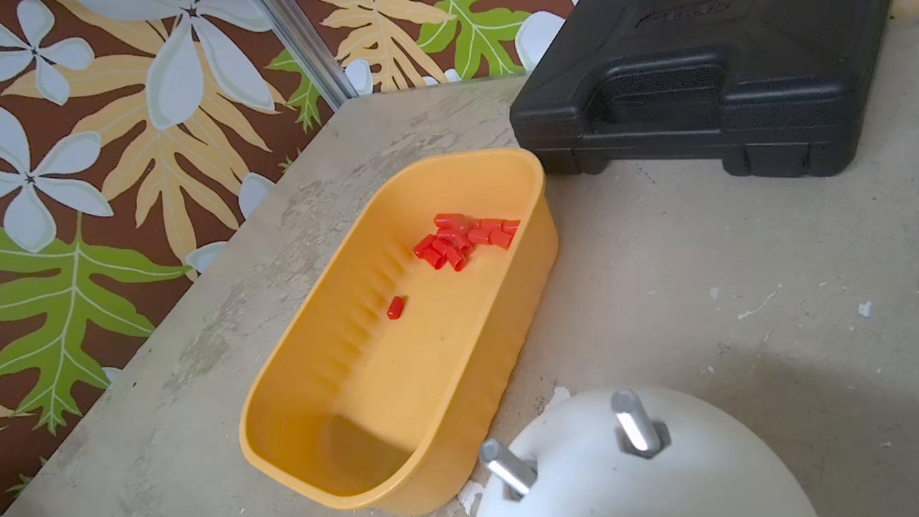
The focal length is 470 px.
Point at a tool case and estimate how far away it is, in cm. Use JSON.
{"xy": [715, 49], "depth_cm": 29.5}
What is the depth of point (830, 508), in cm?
19.9
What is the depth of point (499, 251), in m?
0.376
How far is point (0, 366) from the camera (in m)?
0.520
